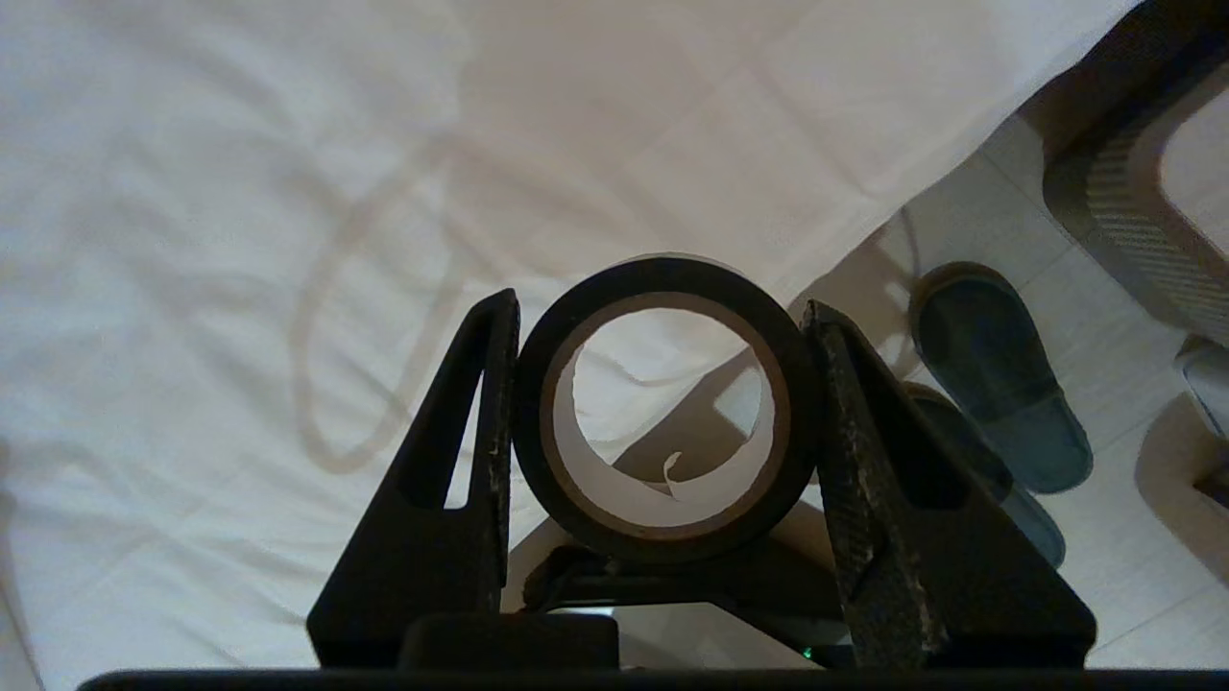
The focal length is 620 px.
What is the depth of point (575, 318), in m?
0.09
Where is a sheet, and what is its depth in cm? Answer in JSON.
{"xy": [296, 169], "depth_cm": 18.4}
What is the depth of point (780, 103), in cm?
15.8
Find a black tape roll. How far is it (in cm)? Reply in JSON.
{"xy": [659, 281], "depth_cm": 8.9}
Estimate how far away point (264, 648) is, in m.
0.25
